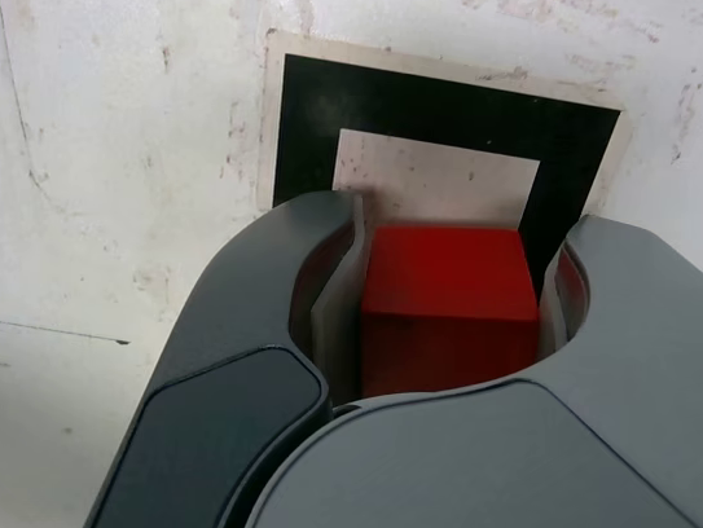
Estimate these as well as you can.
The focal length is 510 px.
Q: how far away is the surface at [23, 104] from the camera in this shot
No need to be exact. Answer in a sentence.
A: In camera coordinates, the surface at [23, 104] has a depth of 149 millimetres.
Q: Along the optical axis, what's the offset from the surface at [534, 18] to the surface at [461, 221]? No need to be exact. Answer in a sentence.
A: The range offset of the surface at [461, 221] beyond the surface at [534, 18] is 29 millimetres.
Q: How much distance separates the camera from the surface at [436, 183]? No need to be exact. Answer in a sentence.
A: By my estimate, the surface at [436, 183] is 157 millimetres from the camera.
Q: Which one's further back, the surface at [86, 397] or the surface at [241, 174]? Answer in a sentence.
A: Of the surface at [86, 397] and the surface at [241, 174], the more remote from the camera is the surface at [86, 397].
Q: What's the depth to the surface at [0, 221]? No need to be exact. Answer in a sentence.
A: The distance between the camera and the surface at [0, 221] comes out to 167 millimetres.
